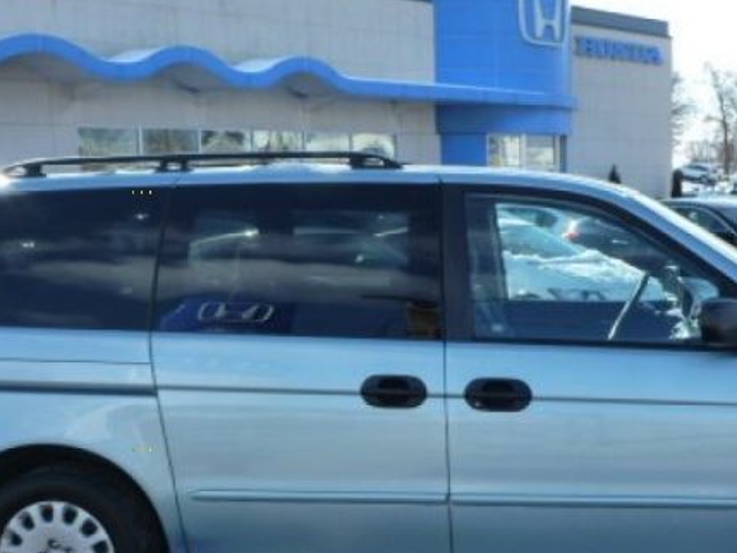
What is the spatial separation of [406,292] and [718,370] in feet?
3.83

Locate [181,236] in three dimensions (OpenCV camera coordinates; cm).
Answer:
(-71, -15, 422)

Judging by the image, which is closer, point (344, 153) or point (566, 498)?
point (566, 498)

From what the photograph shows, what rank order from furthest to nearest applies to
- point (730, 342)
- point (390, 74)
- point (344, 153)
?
point (390, 74) > point (344, 153) > point (730, 342)

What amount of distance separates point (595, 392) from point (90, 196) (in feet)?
6.88

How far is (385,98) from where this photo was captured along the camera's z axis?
1107 inches

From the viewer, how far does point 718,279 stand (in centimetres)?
387

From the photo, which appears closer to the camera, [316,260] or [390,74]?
[316,260]

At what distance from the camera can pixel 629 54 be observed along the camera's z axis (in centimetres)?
3748

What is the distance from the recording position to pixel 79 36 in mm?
23776

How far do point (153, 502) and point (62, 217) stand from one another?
1.16 metres

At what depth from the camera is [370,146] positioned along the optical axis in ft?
94.0

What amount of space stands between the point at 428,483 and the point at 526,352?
59cm

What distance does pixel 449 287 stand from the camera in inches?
156

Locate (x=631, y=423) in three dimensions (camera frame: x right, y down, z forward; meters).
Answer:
(0.93, 0.52, 3.74)

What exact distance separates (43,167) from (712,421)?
288 cm

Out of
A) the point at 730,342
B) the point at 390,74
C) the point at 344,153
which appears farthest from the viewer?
the point at 390,74

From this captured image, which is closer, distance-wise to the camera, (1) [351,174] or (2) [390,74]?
(1) [351,174]

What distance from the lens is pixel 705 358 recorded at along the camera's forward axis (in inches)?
148

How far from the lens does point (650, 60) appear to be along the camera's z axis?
3839cm

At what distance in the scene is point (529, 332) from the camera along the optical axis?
3.91 meters

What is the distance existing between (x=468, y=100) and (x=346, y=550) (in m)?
25.8

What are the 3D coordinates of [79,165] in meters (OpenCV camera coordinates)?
(-1.19, -0.45, 4.70)
